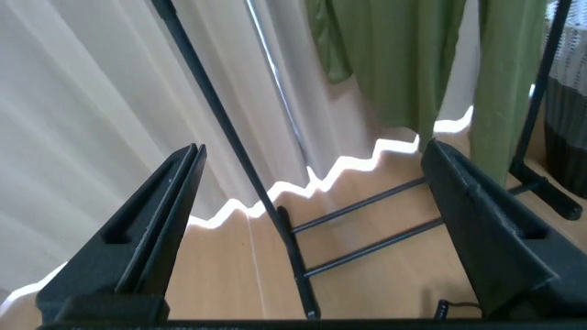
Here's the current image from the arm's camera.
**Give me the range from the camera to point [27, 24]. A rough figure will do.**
58 cm or so.

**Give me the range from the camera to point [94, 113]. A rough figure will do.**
72 cm or so.

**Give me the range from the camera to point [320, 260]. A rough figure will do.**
88 cm or so.

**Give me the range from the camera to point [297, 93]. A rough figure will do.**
81 cm or so.

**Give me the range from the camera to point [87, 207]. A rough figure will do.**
91 cm or so.

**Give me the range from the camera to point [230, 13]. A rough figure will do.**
65 cm or so.

